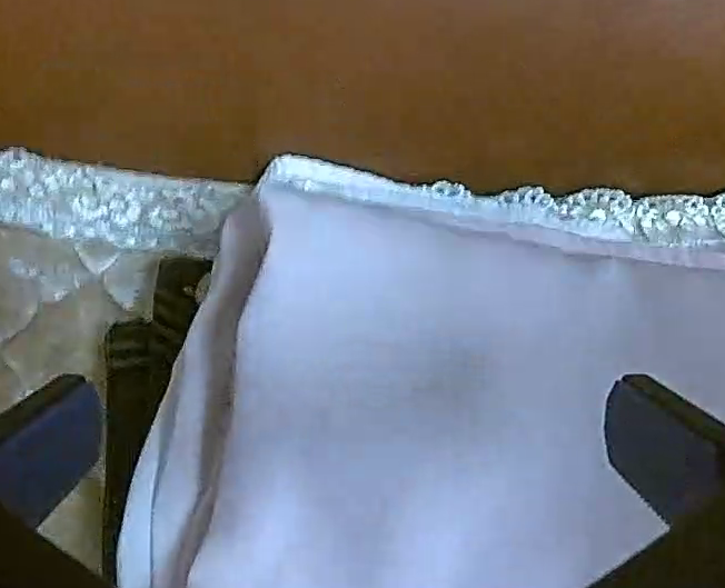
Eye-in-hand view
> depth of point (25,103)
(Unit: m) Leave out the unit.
0.264
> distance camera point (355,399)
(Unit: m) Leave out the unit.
0.193
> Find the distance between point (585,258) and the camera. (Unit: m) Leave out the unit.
0.234
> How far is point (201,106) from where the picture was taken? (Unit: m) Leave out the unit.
0.267
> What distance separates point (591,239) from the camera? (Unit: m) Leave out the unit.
0.251
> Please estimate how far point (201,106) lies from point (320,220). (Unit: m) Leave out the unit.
0.091
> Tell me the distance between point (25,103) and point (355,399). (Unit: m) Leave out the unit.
0.163
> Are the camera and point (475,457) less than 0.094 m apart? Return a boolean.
False
